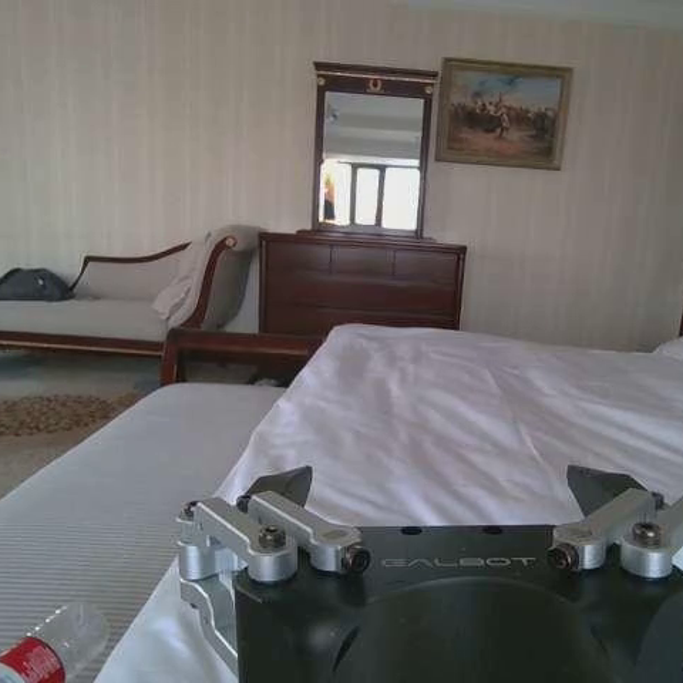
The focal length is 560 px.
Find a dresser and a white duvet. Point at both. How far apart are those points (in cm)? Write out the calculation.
Dresser: pixel (325, 281), depth ≈ 315.9 cm
White duvet: pixel (419, 426), depth ≈ 92.1 cm
Difference across the image ≈ 70.7 cm
Depth difference = 315.9 - 92.1 = 223.8 cm
Distance = √(difference across the image² + depth difference²) = √(70.7² + 223.8²) = 234.7 cm
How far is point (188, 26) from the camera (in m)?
3.282
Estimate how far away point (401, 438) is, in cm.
84.6
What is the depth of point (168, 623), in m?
0.405
